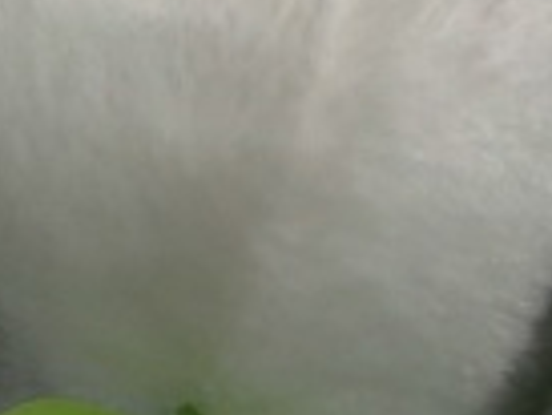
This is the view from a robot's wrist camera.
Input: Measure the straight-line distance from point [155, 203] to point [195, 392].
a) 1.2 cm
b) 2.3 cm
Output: b
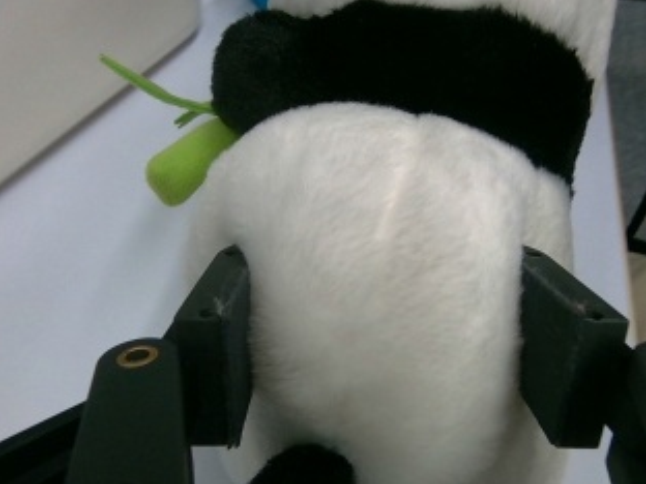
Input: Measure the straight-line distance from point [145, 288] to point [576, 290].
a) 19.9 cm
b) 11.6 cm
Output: a
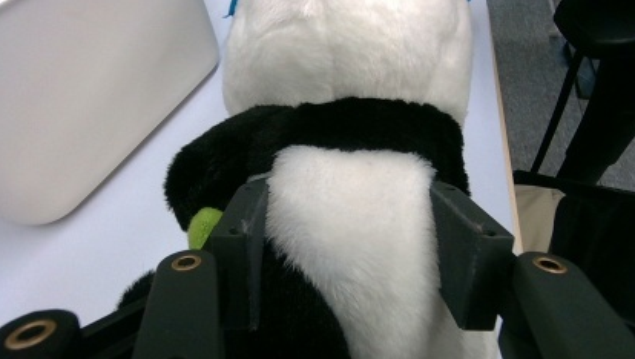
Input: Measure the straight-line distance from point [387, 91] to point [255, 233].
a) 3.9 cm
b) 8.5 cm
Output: b
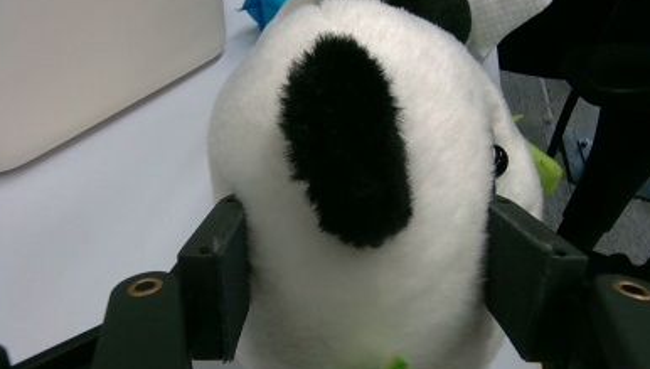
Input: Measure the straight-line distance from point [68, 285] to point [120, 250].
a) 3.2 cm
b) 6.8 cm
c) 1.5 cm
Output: a
